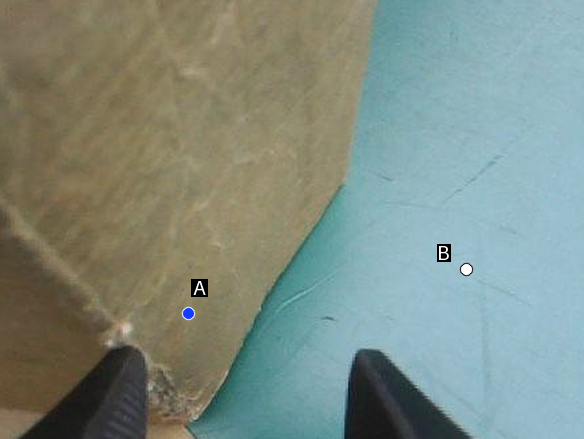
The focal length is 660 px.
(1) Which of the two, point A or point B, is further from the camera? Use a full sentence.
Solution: Comparing point B and point A, the more distant object is point B.
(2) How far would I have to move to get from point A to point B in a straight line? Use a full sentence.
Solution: In the real scene, point A and point B are separated by 11.4 centimetres, point to point.
